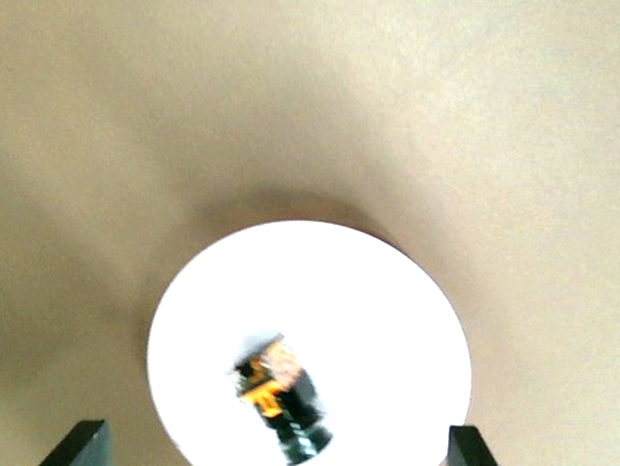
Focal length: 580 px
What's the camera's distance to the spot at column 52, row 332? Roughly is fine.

I'd say 0.37 meters.

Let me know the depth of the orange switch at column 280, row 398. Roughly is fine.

0.32 meters.

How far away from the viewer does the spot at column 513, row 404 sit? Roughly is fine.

Roughly 0.34 meters from the viewpoint.

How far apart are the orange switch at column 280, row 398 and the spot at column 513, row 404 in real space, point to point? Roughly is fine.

Looks like 0.14 meters.

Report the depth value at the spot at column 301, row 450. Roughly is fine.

The spot at column 301, row 450 sits about 0.32 meters away.

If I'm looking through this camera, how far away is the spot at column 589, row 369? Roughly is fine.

It's about 0.33 meters away.

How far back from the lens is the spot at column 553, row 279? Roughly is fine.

0.32 meters.

